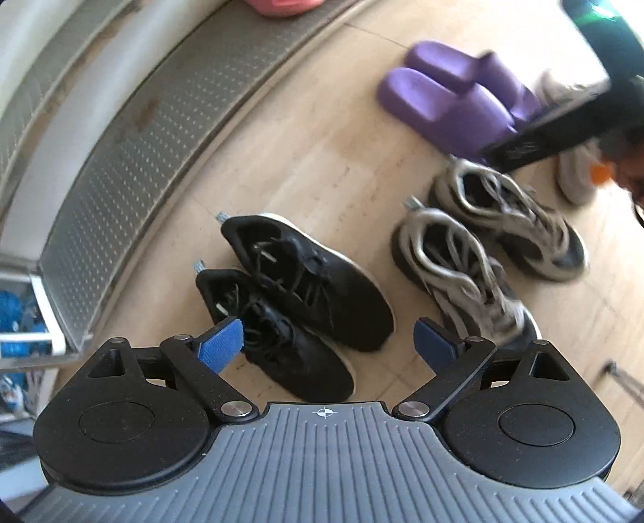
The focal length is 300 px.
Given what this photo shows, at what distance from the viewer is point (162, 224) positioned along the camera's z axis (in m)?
0.490

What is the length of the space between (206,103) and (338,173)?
274 millimetres

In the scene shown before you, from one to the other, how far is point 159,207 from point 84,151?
31.0 cm

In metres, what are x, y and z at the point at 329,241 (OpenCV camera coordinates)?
(0.002, -0.013, 0.435)

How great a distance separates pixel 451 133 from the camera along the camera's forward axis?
1.258 feet

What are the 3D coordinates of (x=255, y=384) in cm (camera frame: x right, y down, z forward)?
(-11.1, 20.6, 41.9)

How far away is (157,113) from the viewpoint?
475 mm

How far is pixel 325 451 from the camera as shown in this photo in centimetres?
4.8

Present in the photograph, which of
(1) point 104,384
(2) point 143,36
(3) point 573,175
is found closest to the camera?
(1) point 104,384

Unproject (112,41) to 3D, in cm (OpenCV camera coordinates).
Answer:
(-42.7, -41.5, 35.9)

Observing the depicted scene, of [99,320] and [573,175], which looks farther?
[99,320]

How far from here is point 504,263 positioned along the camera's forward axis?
14.98 inches

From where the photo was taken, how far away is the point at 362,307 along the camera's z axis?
0.358m

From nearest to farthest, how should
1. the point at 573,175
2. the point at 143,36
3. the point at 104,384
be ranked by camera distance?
the point at 104,384, the point at 573,175, the point at 143,36

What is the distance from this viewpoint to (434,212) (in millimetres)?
311

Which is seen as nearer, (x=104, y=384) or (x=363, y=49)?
(x=104, y=384)

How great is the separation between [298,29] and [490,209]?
47.0cm

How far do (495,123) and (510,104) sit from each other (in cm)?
7.3

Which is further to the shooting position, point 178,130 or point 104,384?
point 178,130

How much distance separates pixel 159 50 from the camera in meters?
0.480

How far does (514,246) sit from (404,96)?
280 mm

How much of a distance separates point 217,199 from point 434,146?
36.5 cm

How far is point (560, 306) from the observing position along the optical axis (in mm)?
363
